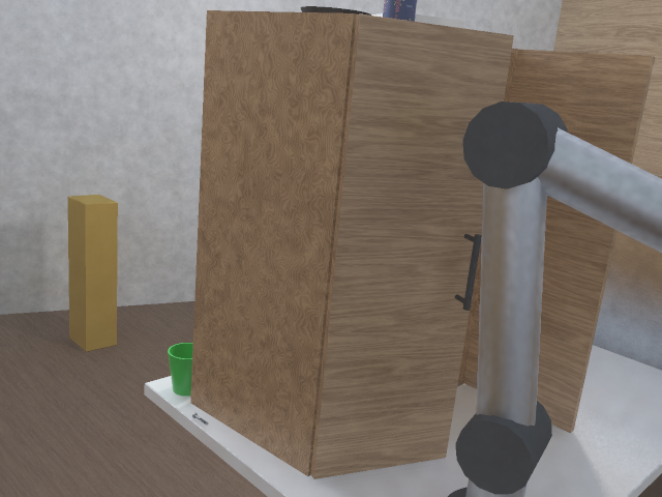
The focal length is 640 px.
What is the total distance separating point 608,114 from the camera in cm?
111.6

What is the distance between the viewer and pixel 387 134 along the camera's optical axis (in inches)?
35.44

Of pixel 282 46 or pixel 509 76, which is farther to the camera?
pixel 509 76

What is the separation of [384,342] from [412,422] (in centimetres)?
16.7

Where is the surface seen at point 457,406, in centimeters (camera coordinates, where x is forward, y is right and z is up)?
(130.5, 25.8, -32.2)

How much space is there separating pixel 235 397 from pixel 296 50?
1.952 feet

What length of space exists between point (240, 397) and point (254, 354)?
0.096m

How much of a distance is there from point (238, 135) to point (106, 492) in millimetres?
1816

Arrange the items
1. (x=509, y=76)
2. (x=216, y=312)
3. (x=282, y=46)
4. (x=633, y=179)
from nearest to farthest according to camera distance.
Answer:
(x=633, y=179), (x=282, y=46), (x=216, y=312), (x=509, y=76)

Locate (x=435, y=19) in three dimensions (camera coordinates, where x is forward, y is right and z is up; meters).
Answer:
(1.106, 0.181, 0.396)

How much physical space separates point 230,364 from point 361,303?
0.300 m

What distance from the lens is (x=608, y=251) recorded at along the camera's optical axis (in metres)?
1.144

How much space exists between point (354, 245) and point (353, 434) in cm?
31.6

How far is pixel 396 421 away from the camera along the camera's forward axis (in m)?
1.052

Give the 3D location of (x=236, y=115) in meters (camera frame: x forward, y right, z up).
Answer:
(1.022, -0.151, 0.212)

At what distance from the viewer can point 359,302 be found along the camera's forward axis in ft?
3.152

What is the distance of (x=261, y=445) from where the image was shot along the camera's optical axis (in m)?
1.098

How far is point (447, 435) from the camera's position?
3.618 ft

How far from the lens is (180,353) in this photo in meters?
1.274

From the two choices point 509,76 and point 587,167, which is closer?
point 587,167

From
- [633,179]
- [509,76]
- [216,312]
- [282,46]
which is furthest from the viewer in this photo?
[509,76]

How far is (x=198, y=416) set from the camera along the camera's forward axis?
1.160 meters
